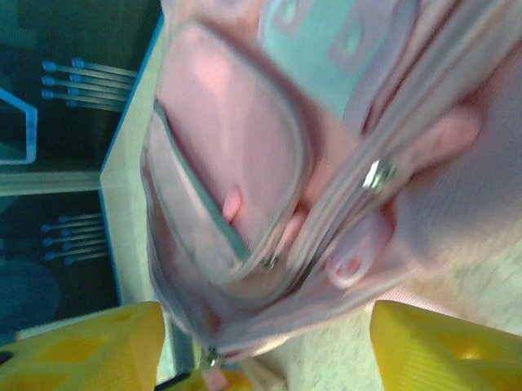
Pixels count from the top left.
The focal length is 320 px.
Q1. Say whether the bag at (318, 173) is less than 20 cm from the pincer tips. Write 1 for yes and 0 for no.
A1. 1

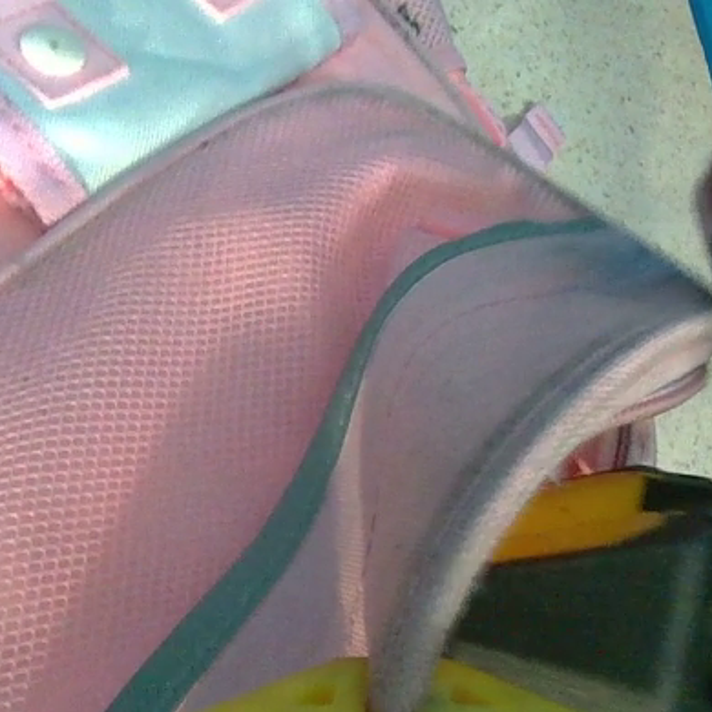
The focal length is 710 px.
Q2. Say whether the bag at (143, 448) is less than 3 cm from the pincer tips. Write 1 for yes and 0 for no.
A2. 0

